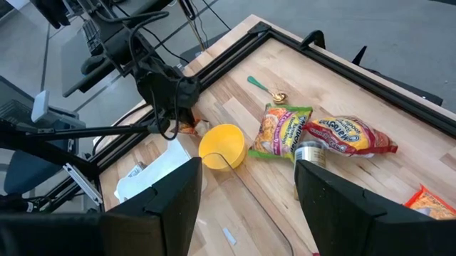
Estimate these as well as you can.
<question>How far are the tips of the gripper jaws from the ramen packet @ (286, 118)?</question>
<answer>43.4 centimeters.</answer>
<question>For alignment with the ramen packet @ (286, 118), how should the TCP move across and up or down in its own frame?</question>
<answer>12.0 centimeters to the right, 10.6 centimeters down.</answer>
